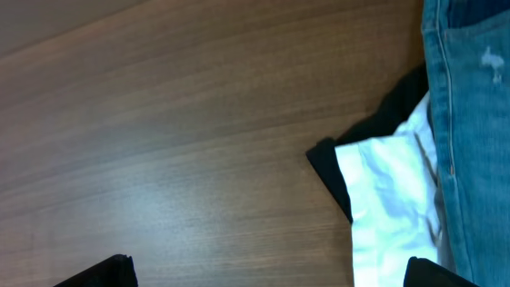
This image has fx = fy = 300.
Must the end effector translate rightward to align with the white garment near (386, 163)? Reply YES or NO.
YES
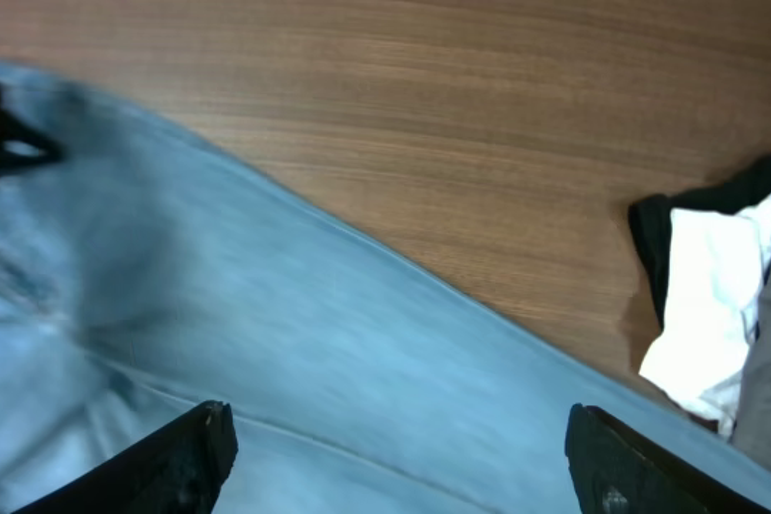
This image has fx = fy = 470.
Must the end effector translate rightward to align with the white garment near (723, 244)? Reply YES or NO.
YES
